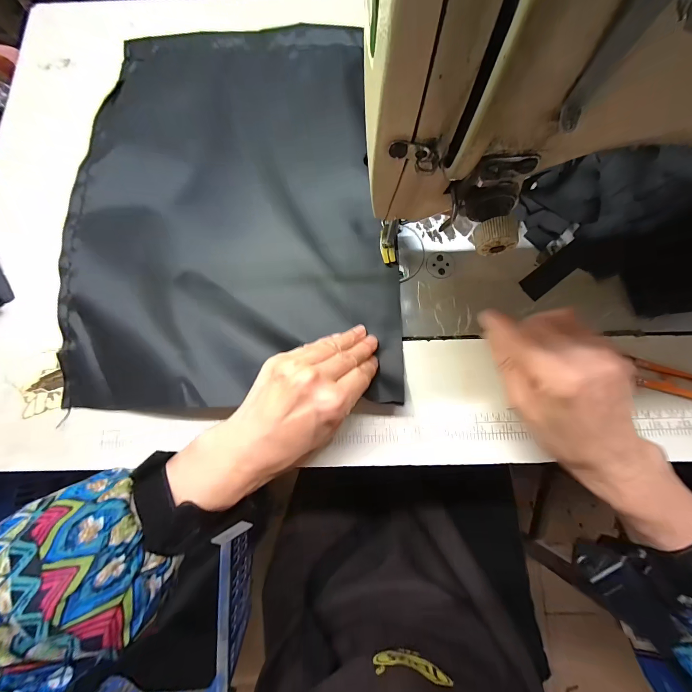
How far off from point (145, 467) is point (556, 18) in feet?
0.922

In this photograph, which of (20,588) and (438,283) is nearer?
(20,588)

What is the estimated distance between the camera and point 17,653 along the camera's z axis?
159 millimetres

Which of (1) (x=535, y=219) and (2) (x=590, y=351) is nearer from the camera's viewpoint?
(2) (x=590, y=351)

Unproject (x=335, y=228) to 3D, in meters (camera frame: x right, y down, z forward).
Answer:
(-0.010, -0.116, 0.299)

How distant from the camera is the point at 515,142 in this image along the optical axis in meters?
0.121

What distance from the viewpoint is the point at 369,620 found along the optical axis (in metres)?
0.335

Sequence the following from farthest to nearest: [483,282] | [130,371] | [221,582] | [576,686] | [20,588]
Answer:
[576,686], [221,582], [483,282], [130,371], [20,588]

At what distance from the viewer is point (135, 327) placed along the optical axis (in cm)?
26.2

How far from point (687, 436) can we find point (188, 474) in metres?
0.403

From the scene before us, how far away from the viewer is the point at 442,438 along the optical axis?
26.2cm

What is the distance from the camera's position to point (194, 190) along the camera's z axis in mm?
305

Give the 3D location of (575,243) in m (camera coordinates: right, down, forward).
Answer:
(0.222, -0.099, 0.291)

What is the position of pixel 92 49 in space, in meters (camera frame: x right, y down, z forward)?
(-0.298, -0.348, 0.353)

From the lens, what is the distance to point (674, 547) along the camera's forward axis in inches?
7.65

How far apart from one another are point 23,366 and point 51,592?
215mm

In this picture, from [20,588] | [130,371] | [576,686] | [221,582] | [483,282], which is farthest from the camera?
[576,686]

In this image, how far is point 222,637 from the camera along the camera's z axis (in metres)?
0.436

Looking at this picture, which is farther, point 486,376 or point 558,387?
point 486,376

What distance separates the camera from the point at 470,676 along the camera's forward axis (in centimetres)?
29.7

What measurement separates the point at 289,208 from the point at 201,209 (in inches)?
3.49

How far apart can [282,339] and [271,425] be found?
0.087 m

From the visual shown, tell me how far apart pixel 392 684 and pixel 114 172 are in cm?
51.5
